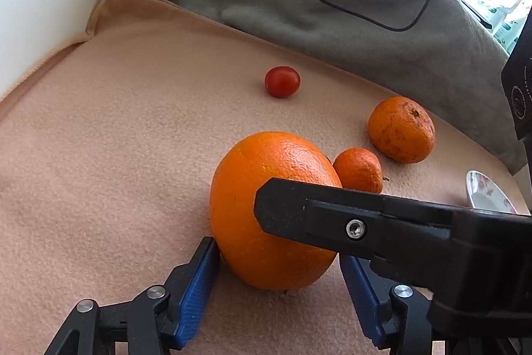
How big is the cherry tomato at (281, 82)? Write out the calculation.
Actual size ~ 3.4 cm
Endpoints: (264, 82), (300, 82)
Apparent size = 300 - 264 = 36 px
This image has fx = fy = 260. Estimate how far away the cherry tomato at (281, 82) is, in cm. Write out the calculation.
Depth = focal length * actual size / apparent size = 260 * 3.4 / 36 = 24.6 cm
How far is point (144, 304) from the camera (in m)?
0.068
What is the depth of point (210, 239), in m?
0.112
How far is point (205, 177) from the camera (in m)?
0.150
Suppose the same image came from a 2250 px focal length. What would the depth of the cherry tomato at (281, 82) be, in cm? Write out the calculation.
Depth = focal length * actual size / apparent size = 2250 * 3.4 / 36 = 212.5 cm
